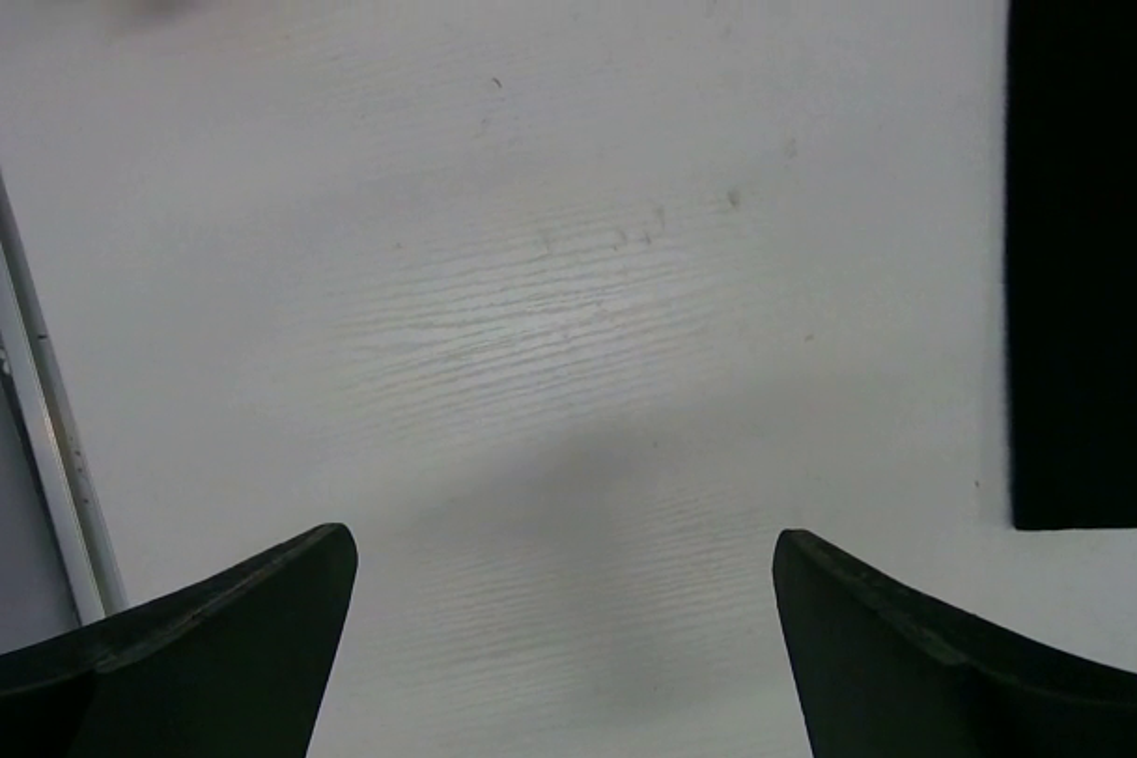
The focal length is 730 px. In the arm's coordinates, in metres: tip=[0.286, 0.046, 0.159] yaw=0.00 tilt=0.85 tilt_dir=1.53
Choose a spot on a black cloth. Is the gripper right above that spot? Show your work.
Black cloth: pixel (1102, 70)
Where the gripper would land: (563, 491)
Gap right in the picture ≈ 0.211 m
Gap up in the picture ≈ 0.167 m
Picture right, in the arm's axes = (cos(yaw), sin(yaw)) = (cos(0.00), sin(0.00)) = (1.000, 0.000)
Picture up, in the arm's axes = (-sin(yaw), cos(yaw)) = (0.000, 1.000)
Move = gap right * picture right + gap up * picture up = 0.211 * (1.000, 0.000) + 0.167 * (0.000, 1.000) = (0.211, 0.167) m
Goal = tip + move = (0.286, 0.046) + (0.211, 0.167) = (0.497, 0.213) m
Distance to move = sqrt(0.211^2 + 0.167^2) = 0.269 m
Lined up (within 0.02 m)? 0.269 >= 0.02, so no
